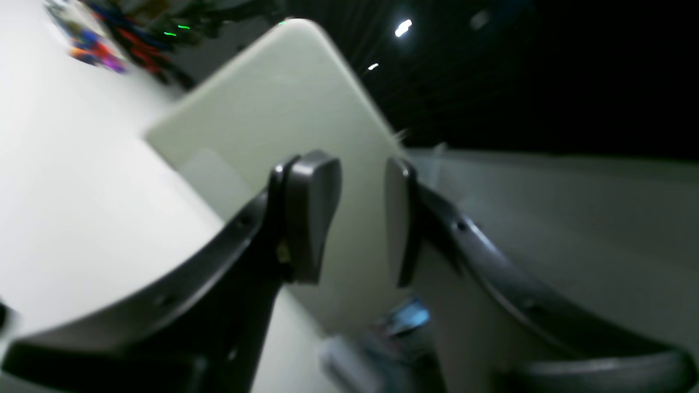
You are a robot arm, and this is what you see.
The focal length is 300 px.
The nearer to the camera, of the spot at column 67, row 260 and the spot at column 95, row 226, is the spot at column 67, row 260.
The estimated depth of the spot at column 45, row 219 from the camera is 28.3 cm.
From the spot at column 45, row 219 to the spot at column 67, row 260 it is 4.8 cm.
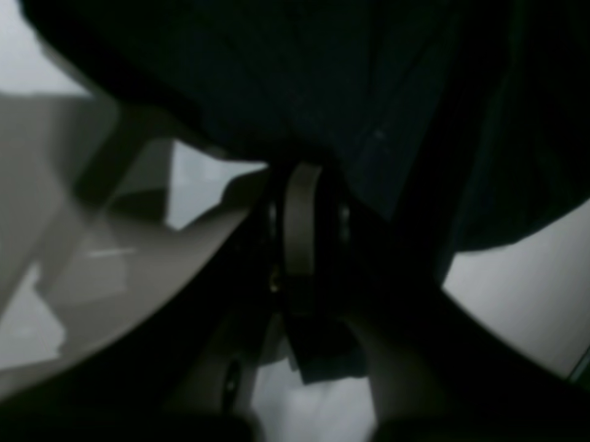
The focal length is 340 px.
The nearer to the camera, of the spot at column 351, row 412 and the spot at column 536, row 303, is the spot at column 351, row 412.
The estimated depth of the spot at column 553, row 301 from the camera is 30.5 cm.
From the spot at column 536, row 303 to the spot at column 351, row 412 it is 19.5 cm.
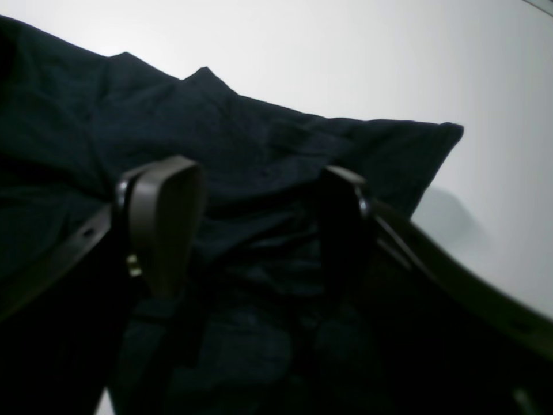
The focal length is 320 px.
The nearer to the camera, of the spot at column 243, row 342 and the spot at column 504, row 183, is the spot at column 243, row 342.
The estimated depth of the spot at column 518, row 199 from the camera is 28.0 cm.
From the spot at column 29, row 153 to the spot at column 504, row 183 it is 36.9 cm.
